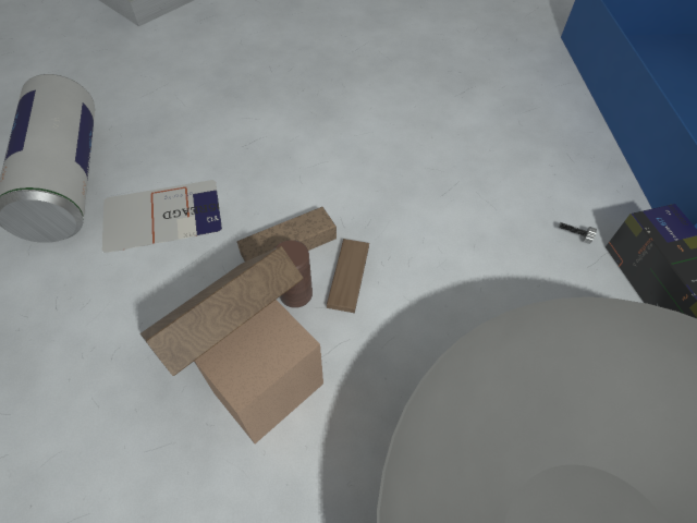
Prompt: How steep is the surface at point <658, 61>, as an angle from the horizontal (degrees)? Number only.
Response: 0

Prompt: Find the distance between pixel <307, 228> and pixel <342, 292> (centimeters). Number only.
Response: 5

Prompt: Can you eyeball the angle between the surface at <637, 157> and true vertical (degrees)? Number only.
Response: 0

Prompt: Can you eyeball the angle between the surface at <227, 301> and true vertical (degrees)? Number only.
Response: 54

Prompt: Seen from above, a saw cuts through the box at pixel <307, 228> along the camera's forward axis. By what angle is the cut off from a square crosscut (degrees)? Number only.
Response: 29

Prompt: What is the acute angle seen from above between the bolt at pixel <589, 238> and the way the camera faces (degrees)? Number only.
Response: 65

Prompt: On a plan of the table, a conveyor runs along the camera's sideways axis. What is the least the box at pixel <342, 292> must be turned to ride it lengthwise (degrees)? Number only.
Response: 79

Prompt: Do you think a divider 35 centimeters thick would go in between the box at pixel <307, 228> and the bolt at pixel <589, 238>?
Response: no

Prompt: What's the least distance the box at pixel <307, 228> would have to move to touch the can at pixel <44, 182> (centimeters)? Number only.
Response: 11

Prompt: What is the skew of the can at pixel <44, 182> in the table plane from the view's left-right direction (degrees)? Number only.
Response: 78

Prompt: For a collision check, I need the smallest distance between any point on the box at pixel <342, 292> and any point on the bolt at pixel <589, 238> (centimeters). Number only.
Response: 14

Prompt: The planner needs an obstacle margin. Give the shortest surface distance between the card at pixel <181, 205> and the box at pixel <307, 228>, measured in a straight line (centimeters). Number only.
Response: 3

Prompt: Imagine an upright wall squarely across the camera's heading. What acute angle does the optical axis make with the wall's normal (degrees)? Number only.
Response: 56

